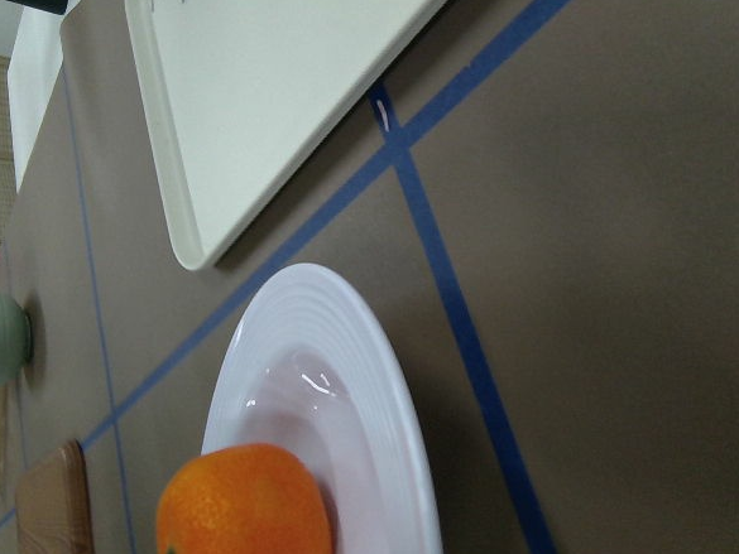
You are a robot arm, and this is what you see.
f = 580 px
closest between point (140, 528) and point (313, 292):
point (313, 292)
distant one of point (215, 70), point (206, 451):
point (215, 70)
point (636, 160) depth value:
6.6 inches
